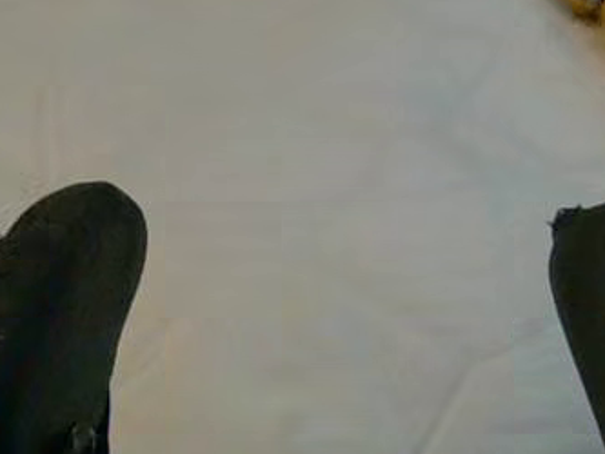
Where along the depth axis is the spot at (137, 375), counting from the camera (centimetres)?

around 32.2 cm

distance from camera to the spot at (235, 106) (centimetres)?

around 42.7 cm

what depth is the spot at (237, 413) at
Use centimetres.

around 31.1 cm

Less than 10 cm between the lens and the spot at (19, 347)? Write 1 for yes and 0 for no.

1

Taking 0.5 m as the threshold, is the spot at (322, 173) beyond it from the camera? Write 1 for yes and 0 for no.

0

